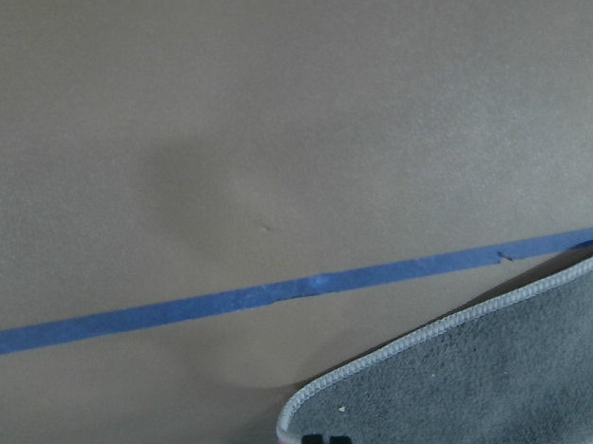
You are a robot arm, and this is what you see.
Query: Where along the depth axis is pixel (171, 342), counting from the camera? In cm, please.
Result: 16.8 cm.
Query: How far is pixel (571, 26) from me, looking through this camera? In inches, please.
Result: 5.9 in.
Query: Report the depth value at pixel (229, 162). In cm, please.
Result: 14.3 cm.
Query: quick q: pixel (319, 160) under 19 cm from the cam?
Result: Yes.
